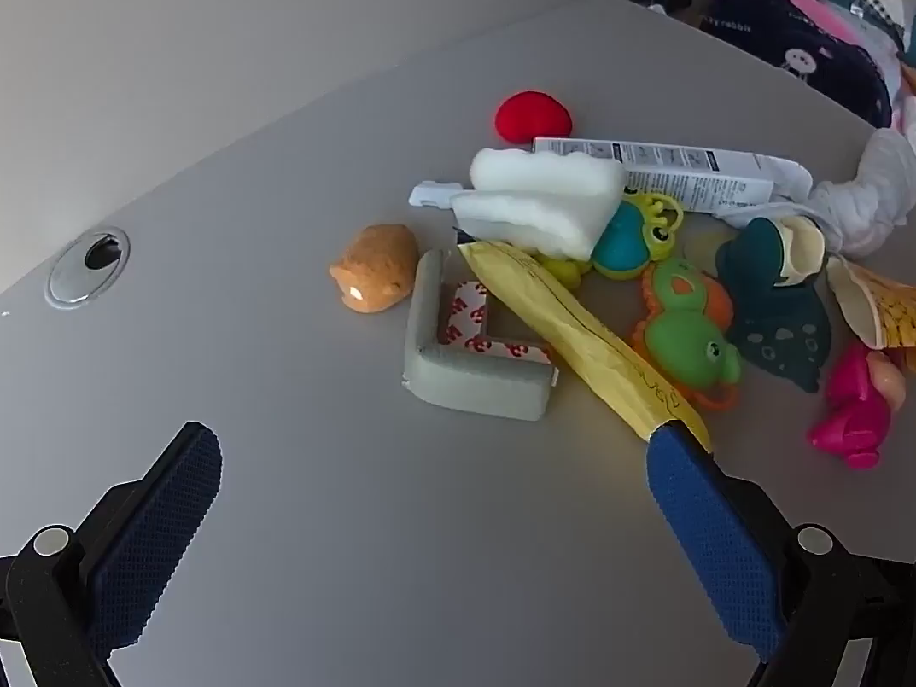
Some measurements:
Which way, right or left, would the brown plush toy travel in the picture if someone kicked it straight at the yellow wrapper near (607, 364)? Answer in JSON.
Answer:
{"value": "right"}
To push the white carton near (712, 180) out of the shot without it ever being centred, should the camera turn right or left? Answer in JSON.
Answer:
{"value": "left"}
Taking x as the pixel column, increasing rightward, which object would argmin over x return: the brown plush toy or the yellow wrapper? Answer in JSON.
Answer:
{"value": "the brown plush toy"}
